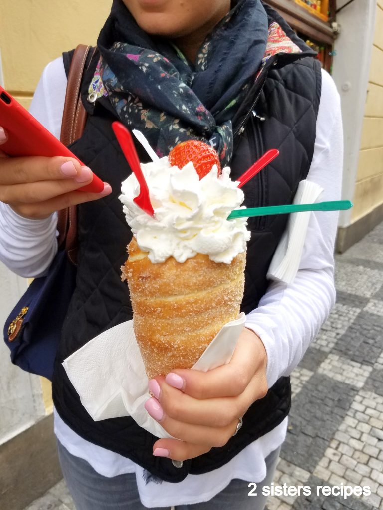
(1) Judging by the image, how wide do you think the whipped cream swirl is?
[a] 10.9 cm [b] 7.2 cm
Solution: [a]
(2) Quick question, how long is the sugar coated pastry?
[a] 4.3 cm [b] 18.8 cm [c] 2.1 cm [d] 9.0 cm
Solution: [b]
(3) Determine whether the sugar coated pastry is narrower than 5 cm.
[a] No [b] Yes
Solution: [a]
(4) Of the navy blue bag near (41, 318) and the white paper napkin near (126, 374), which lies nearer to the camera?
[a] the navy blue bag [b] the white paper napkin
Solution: [b]
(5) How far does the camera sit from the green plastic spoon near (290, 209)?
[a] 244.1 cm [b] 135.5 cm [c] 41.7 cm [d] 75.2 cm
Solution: [c]
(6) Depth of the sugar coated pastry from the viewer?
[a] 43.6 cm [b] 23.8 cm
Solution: [a]
